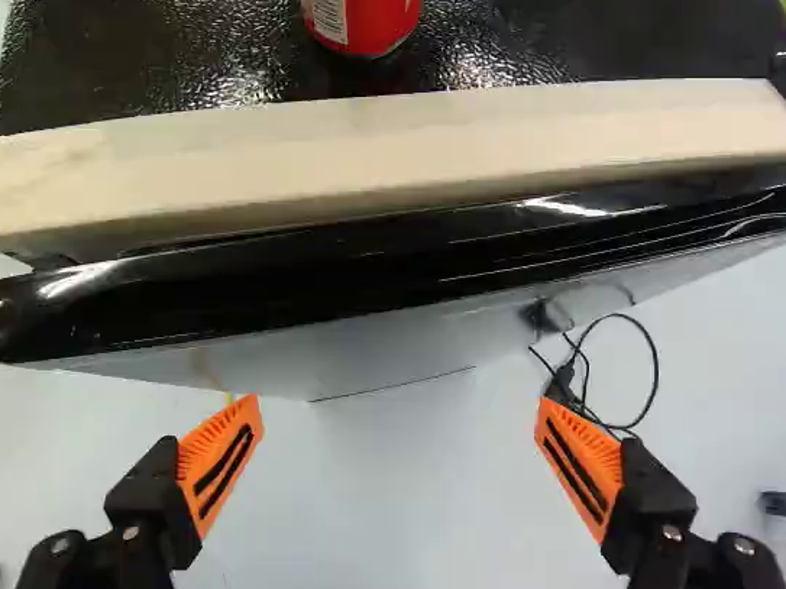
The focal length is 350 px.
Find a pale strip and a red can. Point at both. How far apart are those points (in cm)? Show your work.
Pale strip: at (398, 154), depth ≈ 16.1 cm
Red can: at (362, 7), depth ≈ 14.7 cm
Difference in the image plane ≈ 5.9 cm
Depth difference = 16.1 - 14.7 = 1.4 cm
Straight-line distance = √(difference in the image plane² + depth difference²) = √(5.9² + 1.4²) = 6.1 cm
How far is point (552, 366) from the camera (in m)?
0.99
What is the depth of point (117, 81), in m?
0.16
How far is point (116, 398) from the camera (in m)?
0.85
